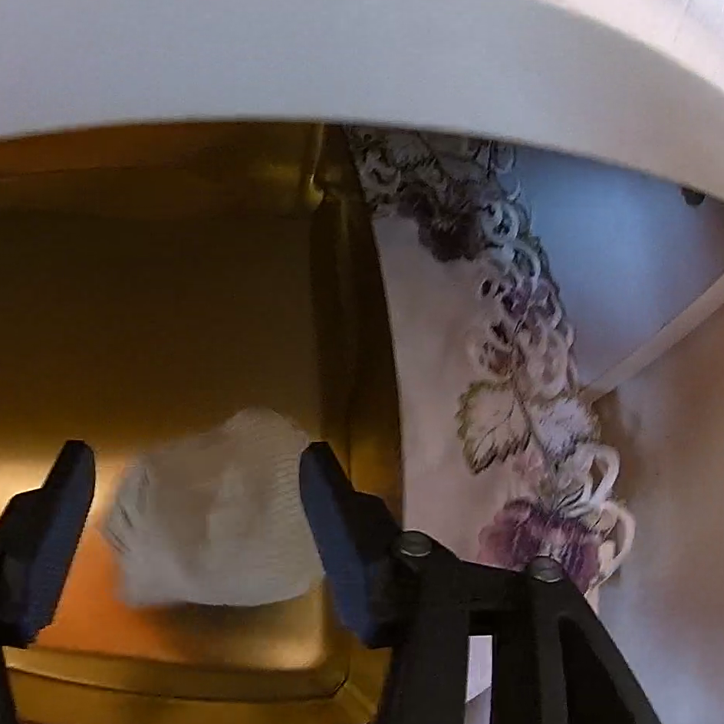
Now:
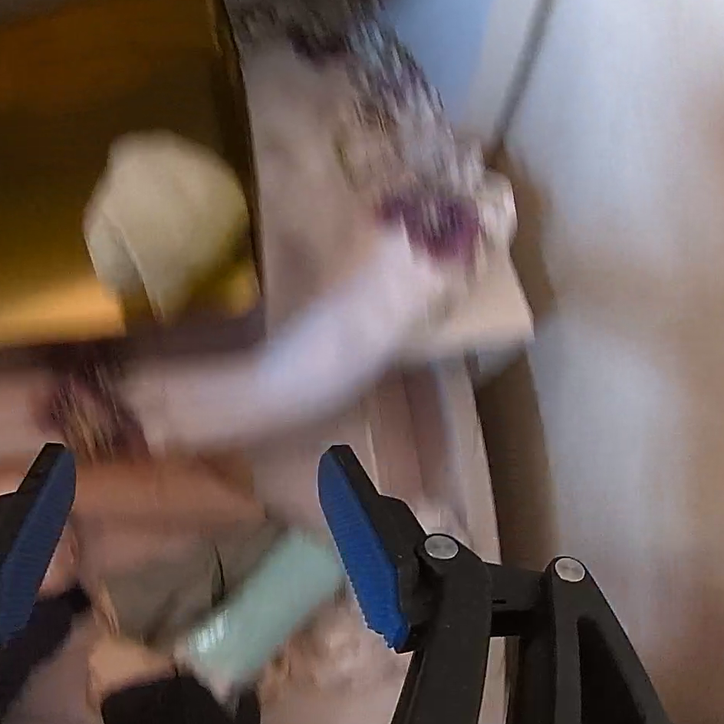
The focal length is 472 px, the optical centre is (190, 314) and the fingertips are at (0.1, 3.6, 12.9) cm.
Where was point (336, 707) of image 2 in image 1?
out of view
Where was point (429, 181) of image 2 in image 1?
[556, 482]
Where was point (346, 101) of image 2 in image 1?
[476, 337]
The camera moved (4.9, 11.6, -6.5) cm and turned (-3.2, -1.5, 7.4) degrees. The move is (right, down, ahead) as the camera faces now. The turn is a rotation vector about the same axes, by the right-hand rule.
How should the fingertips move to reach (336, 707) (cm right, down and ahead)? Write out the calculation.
Match in image 1: out of view, so can't triangulate
Depth by eye ≈ 20.6 cm
Right of the camera ≈ 9.1 cm
Down from the camera ≈ 24.5 cm
Offset = (right, down, depth) - fingertips = (9.1, 24.5, 20.6) - (0.1, 3.6, 12.9) = (9.0, 20.9, 7.7) cm
Between the fingers? no
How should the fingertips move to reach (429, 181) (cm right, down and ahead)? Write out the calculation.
Match in image 1: (556, 482)
Lens distortion: too large to triangulate
Depth by eye ≈ 21.4 cm
Right of the camera ≈ 12.3 cm
Down from the camera ≈ -6.8 cm
Offset = (right, down, depth) - fingertips = (12.3, -6.8, 21.4) - (0.1, 3.6, 12.9) = (12.2, -10.4, 8.5) cm
Between the fingers? no
